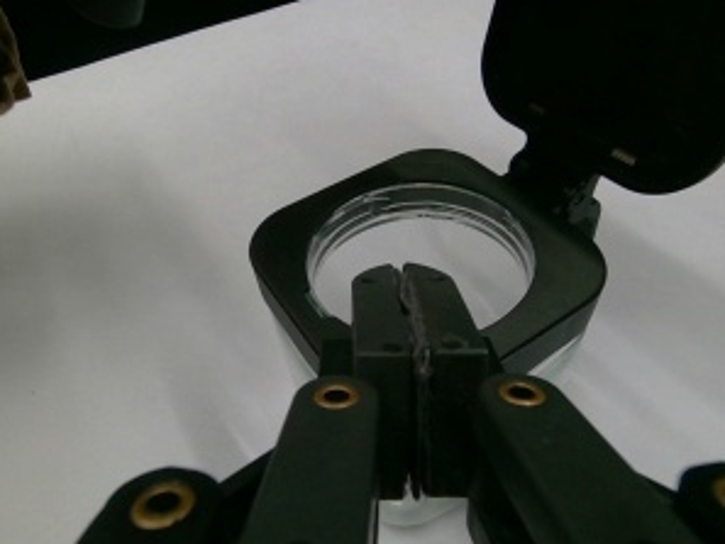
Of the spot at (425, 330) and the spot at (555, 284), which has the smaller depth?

The spot at (425, 330).

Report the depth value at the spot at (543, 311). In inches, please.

About 4.6 in.

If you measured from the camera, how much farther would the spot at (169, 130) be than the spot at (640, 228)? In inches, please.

About 3.6 in.

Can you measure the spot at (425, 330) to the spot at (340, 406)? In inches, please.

About 0.8 in.

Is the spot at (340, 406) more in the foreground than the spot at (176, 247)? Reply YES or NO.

YES.

